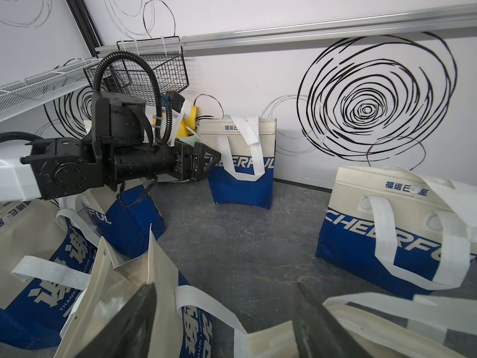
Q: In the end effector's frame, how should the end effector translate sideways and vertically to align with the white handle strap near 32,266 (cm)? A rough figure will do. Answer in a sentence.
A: The in-plane displacement from the gripper axis to the white handle strap near 32,266 amounts to 33 cm left and 19 cm down.
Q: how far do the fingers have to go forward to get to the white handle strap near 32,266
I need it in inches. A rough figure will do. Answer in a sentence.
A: The forward distance from the fingertips along the gripper's pointing direction to the white handle strap near 32,266 is 7 in.
